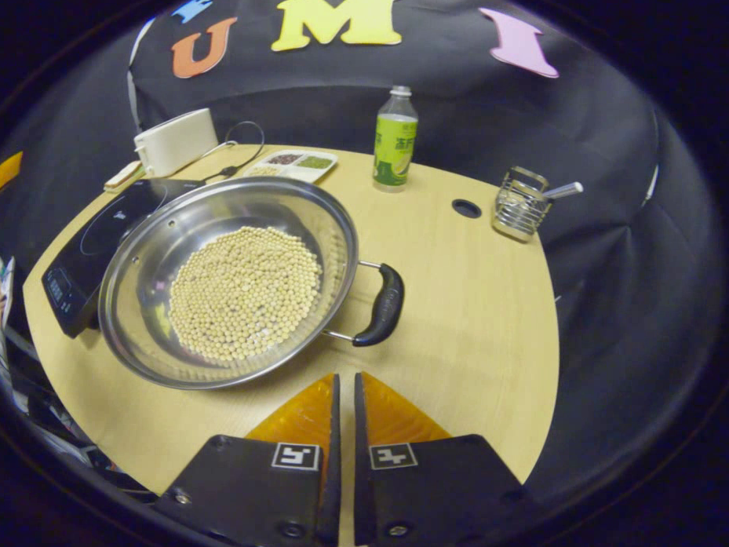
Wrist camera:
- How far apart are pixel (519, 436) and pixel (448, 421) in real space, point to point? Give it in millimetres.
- 91 millimetres.
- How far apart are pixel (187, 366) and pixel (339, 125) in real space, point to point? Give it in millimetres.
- 689 millimetres.
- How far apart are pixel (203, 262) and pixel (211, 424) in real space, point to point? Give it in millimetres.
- 209 millimetres.
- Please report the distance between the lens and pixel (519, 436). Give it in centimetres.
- 16 centimetres.
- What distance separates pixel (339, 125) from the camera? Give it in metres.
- 0.57 metres.
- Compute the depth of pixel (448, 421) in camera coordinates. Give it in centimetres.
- 18 centimetres.
